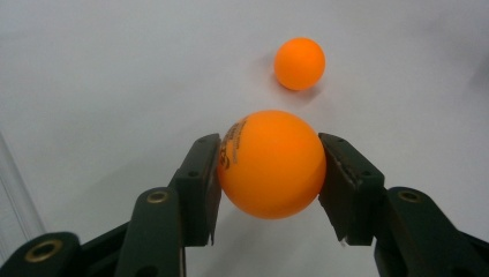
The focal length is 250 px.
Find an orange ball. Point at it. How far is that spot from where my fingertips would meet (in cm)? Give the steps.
Where the fingertips would meet: at (266, 155), depth ≈ 11.4 cm
Orange ball: at (272, 158), depth ≈ 7.1 cm
Ahead = object depth − fingertip depth = 7.1 − 11.4 = -4.3 cm
Right of the fingertips ≈ -0.2 cm
Down from the fingertips ≈ -0.2 cm
Distance = √(ahead² + right² + down²) = √((-4.3)² + (-0.2)² + (-0.2)²) = 4.3 cm
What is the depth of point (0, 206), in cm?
13.0
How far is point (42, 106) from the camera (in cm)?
16.2
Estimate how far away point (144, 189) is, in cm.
14.6
